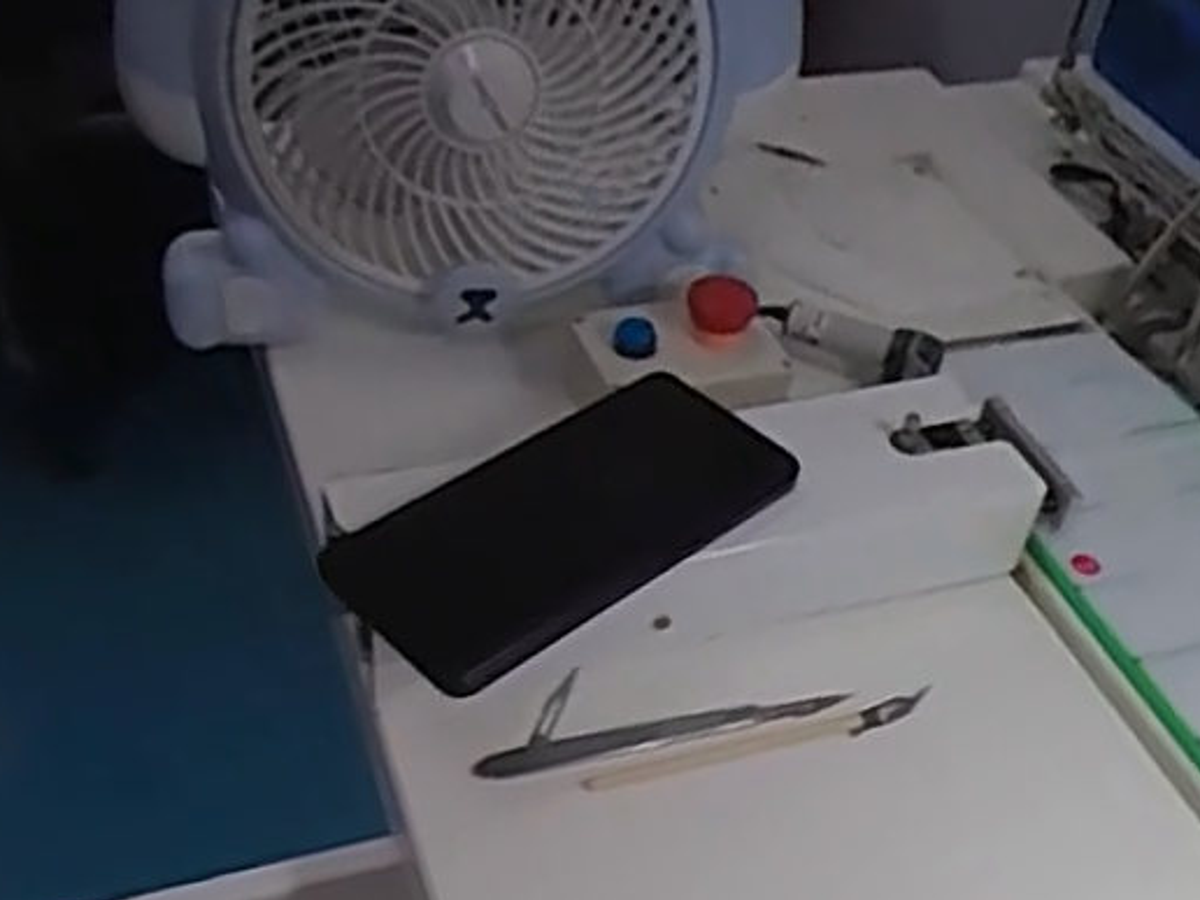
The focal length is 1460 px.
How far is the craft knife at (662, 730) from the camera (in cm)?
50.3
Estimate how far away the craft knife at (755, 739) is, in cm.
49.5
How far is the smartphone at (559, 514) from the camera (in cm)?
49.9
